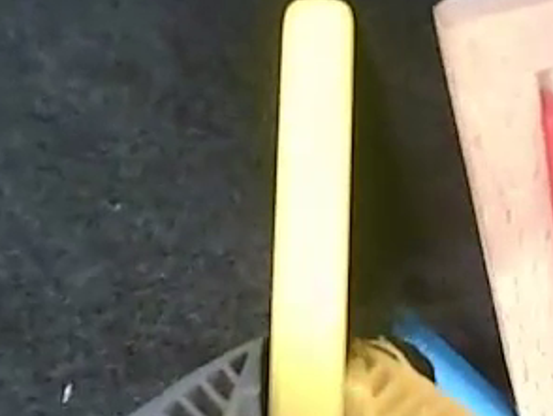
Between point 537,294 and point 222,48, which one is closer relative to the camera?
point 222,48

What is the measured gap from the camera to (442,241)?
0.129m

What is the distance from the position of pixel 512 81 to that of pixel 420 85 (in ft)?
0.039

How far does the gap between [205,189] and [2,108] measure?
27 millimetres

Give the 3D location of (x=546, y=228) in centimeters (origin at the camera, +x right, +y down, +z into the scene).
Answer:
(3.9, 0.3, 12.3)

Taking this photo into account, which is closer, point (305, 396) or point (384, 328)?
point (305, 396)

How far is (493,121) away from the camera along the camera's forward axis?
11.3 cm

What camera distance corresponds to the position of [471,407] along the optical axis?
0.139m

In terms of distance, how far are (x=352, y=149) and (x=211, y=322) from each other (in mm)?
34

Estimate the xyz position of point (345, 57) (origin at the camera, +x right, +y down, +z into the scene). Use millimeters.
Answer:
(9, -19, 110)

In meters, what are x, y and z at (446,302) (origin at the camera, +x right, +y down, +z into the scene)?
(0.028, 0.015, 0.137)

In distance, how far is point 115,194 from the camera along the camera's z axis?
11.4 centimetres

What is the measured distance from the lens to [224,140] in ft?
0.360

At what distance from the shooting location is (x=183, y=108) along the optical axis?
107 millimetres

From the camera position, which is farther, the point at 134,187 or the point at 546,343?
the point at 546,343

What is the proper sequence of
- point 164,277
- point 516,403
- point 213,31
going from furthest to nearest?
point 516,403, point 164,277, point 213,31

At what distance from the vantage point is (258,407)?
0.377ft

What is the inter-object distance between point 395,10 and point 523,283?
0.049 meters

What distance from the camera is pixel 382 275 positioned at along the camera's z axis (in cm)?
13.3

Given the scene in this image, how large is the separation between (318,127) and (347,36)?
0.012m

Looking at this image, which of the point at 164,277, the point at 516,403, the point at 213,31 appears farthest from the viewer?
the point at 516,403

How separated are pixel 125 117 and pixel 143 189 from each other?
0.43 inches

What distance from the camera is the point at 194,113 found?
10.8cm
